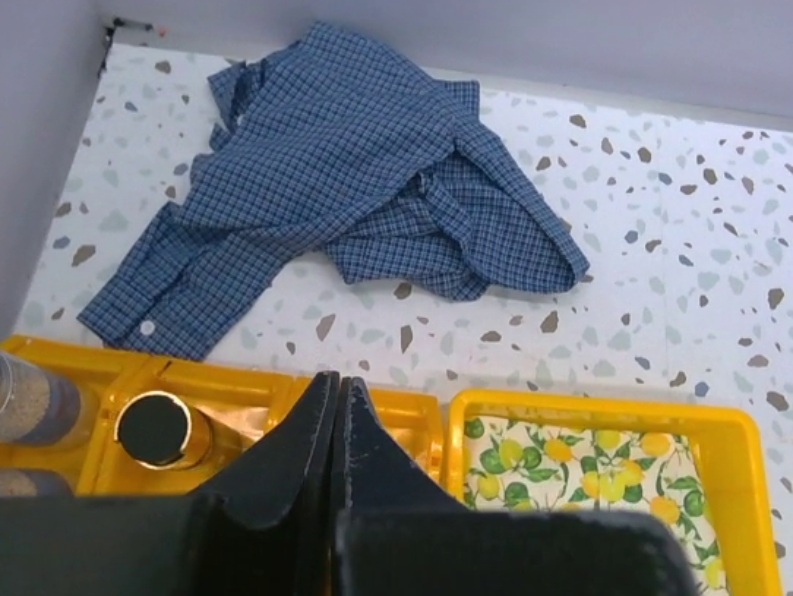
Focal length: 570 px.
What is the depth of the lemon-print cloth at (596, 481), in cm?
43.2
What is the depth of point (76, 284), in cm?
52.8
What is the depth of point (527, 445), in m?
0.484
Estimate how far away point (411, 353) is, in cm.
51.9
